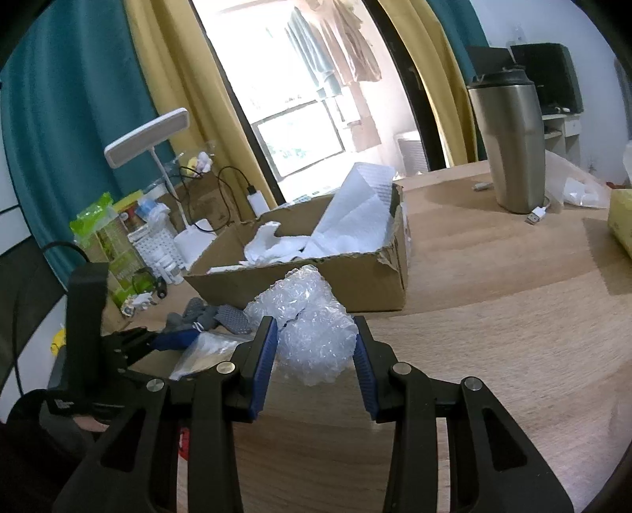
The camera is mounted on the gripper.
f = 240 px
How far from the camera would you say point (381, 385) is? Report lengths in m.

About 0.070 m

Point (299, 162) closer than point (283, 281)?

No

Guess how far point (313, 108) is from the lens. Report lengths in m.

About 2.059 m

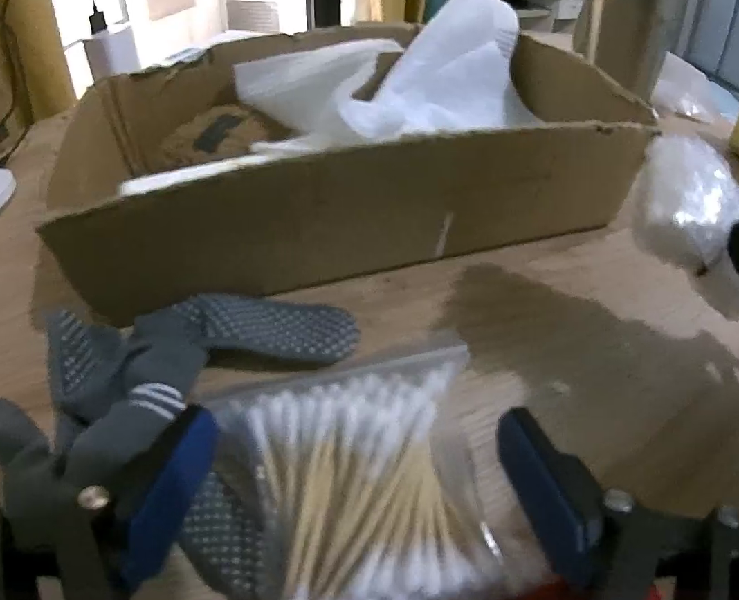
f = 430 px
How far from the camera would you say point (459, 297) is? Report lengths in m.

About 0.170 m

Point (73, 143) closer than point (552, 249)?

Yes

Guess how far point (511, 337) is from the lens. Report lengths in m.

About 0.158 m

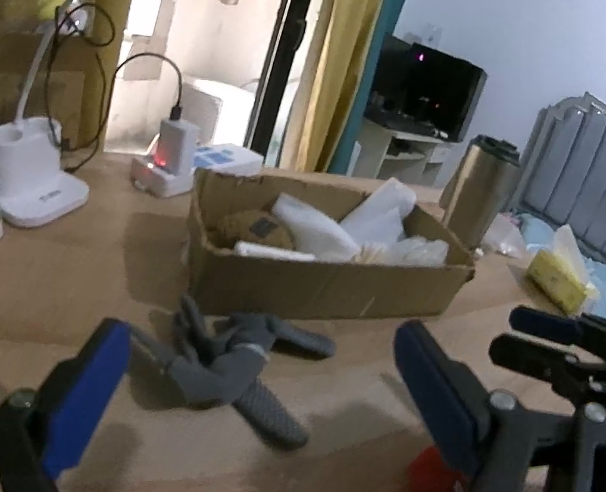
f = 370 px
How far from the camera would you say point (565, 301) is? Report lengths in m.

About 0.439 m

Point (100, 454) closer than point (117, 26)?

Yes

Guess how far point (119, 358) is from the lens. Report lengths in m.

About 0.100 m

